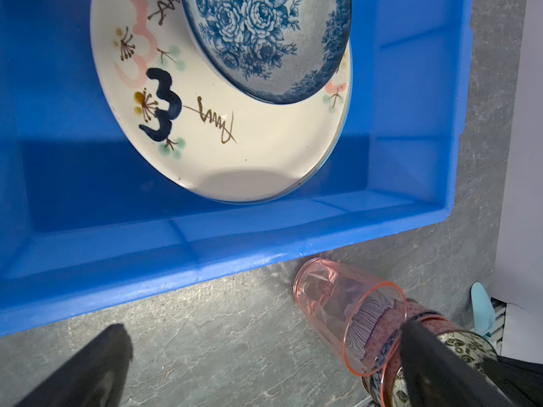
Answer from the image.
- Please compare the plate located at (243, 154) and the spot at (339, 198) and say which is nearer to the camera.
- the plate located at (243, 154)
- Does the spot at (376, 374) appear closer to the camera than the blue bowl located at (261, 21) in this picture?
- no
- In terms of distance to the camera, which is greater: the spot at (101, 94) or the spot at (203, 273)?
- the spot at (101, 94)
